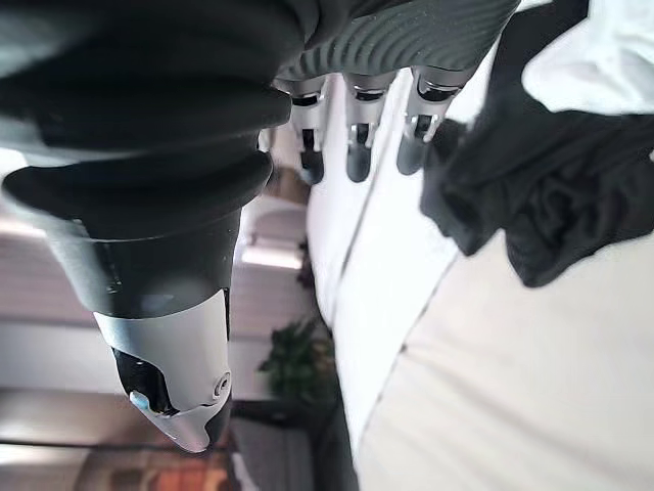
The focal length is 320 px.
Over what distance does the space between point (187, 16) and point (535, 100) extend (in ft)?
1.327

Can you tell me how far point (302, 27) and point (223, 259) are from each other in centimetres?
4.7

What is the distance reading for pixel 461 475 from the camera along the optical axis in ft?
1.363

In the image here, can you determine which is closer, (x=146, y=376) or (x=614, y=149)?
(x=146, y=376)

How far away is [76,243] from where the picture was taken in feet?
0.183

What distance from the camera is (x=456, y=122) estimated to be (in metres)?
0.487

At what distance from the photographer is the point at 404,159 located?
167 millimetres

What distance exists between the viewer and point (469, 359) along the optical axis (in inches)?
16.72

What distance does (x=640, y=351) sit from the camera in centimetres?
26.7

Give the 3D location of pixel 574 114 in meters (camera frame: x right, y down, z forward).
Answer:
(0.244, -0.136, 0.306)

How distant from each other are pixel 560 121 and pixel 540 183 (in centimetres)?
6.1

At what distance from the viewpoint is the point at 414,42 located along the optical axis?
8.2cm

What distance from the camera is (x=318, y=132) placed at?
15.4cm

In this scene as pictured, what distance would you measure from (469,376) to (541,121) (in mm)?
304

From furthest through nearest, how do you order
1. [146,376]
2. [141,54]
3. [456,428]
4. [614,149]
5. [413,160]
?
[456,428] > [614,149] > [413,160] > [146,376] > [141,54]

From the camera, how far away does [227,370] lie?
3.62 inches

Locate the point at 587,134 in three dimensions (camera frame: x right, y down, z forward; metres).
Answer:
(0.254, -0.116, 0.304)

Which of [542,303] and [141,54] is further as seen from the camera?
[542,303]

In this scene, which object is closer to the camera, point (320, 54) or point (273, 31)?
point (273, 31)

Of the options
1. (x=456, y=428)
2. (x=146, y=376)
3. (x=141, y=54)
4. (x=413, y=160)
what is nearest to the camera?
(x=141, y=54)

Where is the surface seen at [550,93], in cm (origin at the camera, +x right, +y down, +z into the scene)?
(23.2, -16.2, 32.1)

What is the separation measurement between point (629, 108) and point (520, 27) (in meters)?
0.190

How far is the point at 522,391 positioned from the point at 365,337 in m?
0.377
